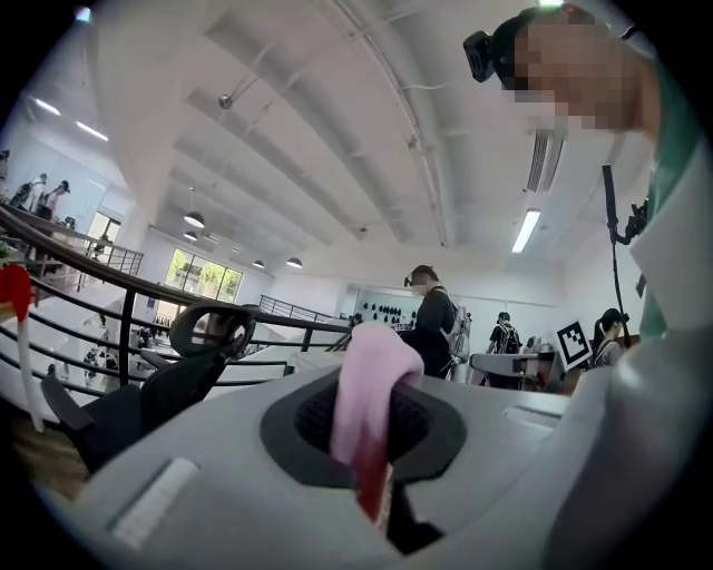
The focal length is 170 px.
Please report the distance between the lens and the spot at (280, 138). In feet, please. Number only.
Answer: 8.2
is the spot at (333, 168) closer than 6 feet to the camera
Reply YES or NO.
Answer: NO
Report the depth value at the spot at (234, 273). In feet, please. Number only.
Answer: 22.1
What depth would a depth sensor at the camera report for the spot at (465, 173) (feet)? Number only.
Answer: 7.2
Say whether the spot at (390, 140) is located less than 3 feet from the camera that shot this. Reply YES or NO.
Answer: NO
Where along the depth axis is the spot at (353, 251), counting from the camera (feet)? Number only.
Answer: 19.9
